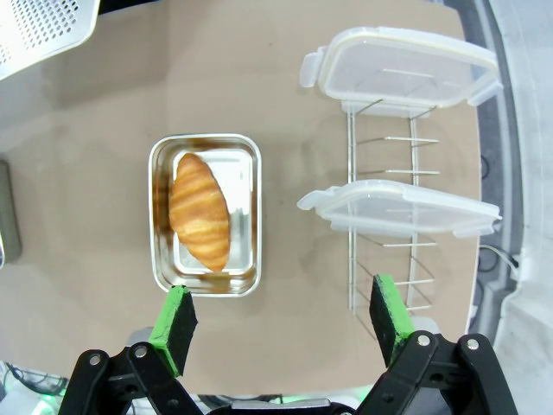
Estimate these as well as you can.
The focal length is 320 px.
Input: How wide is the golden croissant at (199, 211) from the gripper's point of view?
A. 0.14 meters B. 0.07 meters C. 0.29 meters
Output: B
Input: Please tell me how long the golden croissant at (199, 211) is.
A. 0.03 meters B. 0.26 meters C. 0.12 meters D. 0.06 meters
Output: C
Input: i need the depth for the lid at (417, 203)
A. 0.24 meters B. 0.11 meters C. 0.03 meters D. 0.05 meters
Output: A
